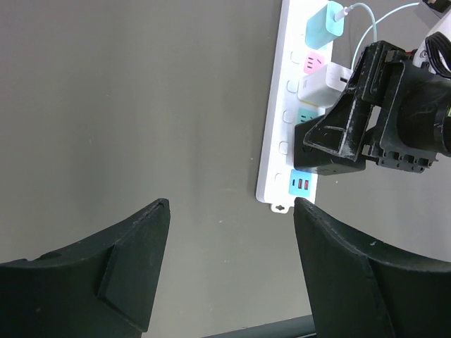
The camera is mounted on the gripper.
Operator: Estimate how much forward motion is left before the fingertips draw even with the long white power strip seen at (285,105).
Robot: 21.7 cm
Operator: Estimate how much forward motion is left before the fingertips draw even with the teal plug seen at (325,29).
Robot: 27.6 cm
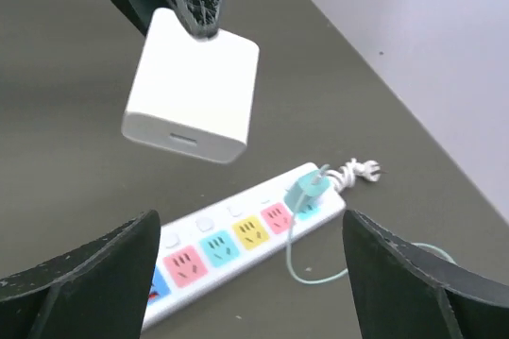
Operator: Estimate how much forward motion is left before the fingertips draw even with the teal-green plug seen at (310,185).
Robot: 17.8 cm
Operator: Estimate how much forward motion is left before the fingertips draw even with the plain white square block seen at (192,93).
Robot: 4.7 cm
